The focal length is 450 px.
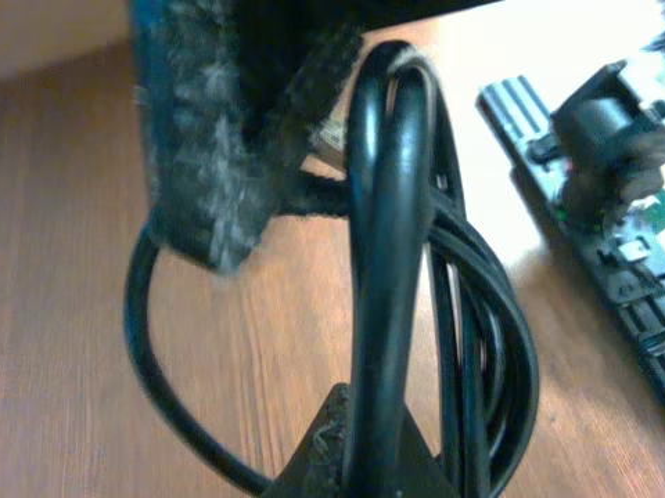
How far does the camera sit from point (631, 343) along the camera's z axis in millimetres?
367

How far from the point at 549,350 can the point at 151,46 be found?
1.347ft

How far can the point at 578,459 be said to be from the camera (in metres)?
0.34

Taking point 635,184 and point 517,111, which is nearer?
point 635,184

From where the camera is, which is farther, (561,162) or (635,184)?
(561,162)

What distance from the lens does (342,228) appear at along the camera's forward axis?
0.49 m

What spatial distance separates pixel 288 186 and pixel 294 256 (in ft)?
1.33

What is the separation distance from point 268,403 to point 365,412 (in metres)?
0.39

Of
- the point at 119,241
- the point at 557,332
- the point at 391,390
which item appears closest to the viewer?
the point at 391,390

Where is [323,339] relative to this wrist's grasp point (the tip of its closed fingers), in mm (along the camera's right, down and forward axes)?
(-16, 55, 347)

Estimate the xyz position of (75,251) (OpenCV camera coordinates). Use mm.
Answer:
(-304, 3, 562)

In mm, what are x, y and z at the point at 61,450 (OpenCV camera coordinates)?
(-256, 192, 449)

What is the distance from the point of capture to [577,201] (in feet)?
1.26

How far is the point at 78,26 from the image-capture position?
0.72m

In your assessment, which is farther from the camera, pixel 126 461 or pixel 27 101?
pixel 27 101

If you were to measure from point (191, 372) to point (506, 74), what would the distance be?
505 millimetres

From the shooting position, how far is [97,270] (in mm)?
541

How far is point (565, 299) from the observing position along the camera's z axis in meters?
0.41

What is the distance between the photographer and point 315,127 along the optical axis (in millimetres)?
97

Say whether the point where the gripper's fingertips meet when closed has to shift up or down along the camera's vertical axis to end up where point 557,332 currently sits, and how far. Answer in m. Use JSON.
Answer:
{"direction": "down", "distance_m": 0.043}

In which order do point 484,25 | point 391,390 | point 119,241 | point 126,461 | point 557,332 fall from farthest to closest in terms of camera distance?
point 484,25, point 119,241, point 126,461, point 557,332, point 391,390

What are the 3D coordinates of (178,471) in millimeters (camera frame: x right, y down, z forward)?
(-137, 199, 414)

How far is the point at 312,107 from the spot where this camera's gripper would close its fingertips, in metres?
0.07

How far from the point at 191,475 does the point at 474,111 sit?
49.0cm

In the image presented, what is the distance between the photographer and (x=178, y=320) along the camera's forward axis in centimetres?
48.6

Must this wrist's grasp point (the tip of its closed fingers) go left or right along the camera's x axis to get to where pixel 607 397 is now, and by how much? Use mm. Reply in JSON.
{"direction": "right", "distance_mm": 226}

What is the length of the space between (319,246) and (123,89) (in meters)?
0.42
